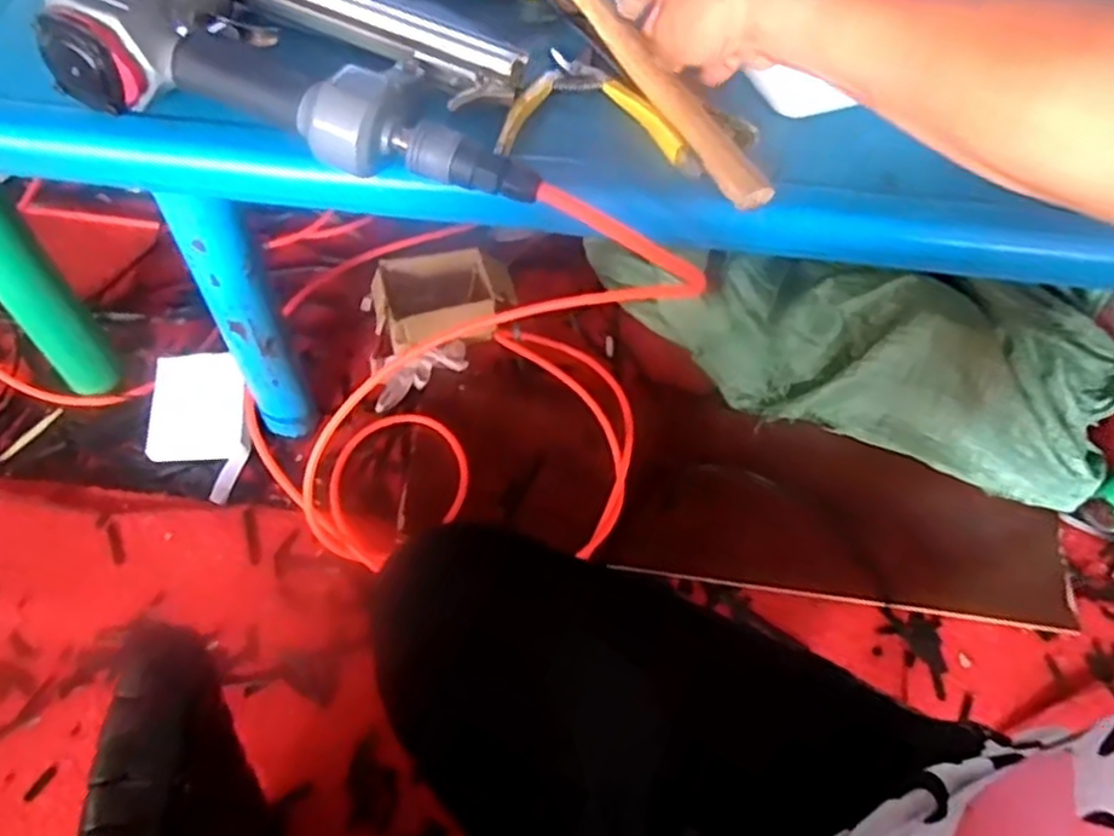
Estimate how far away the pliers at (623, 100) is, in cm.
48.8
